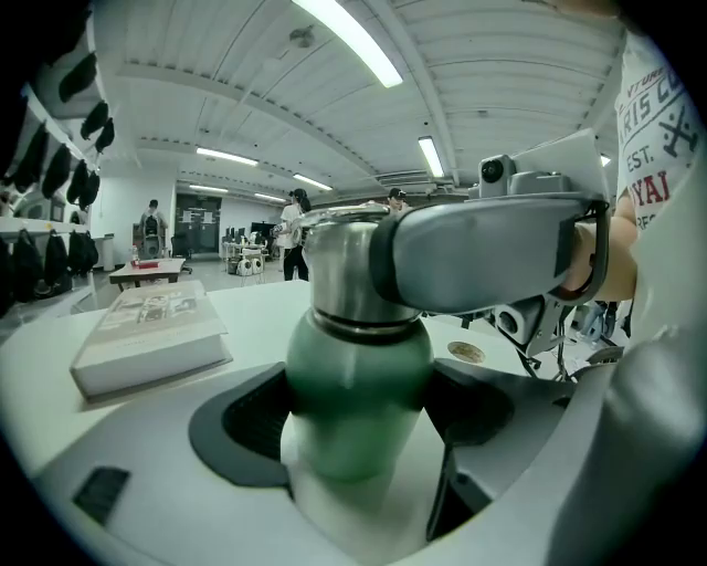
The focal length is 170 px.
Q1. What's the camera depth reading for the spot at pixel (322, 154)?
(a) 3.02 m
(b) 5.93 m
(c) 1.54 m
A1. a

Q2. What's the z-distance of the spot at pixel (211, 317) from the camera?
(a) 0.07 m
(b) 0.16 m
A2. b

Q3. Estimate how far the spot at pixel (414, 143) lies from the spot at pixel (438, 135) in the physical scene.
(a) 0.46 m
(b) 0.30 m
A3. a

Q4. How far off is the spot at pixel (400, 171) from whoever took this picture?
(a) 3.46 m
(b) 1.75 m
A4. a

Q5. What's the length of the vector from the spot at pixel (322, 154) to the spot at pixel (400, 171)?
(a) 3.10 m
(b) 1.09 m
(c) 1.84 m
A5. c

